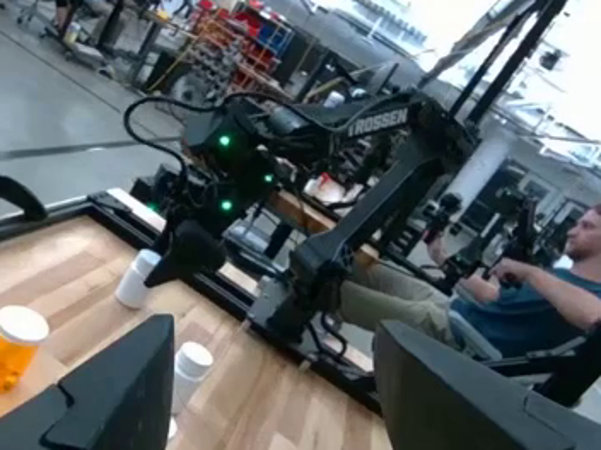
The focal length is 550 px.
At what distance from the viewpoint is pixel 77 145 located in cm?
366.6

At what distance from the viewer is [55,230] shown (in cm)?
74.5

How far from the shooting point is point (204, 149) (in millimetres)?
608

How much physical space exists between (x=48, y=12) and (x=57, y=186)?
141.89 inches

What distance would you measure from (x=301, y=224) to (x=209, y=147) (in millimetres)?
1304

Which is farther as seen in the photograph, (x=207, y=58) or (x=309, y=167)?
(x=207, y=58)

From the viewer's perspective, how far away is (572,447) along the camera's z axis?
0.209 feet

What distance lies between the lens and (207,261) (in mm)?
619

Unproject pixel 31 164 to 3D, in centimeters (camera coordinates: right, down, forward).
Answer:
(-153.3, -34.8, 300.1)

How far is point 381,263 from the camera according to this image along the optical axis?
200.8cm

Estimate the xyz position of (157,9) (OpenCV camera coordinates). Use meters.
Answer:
(-1.358, -2.038, 5.183)

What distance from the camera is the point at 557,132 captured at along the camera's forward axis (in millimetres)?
5102

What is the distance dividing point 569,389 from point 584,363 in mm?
42

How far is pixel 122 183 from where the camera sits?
140.62 inches

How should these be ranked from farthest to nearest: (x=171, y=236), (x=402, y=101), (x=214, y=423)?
(x=402, y=101) > (x=171, y=236) > (x=214, y=423)

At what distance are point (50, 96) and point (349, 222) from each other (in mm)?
4191

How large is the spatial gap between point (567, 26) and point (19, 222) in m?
5.186

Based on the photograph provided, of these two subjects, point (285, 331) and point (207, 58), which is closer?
point (285, 331)

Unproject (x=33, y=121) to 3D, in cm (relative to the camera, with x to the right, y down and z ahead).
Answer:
(-181.5, -70.4, 358.8)

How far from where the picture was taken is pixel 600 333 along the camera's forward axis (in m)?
0.785

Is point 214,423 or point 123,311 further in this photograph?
point 123,311

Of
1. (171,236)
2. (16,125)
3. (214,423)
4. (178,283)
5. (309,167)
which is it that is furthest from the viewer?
(16,125)

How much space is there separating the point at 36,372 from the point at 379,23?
5.198 m
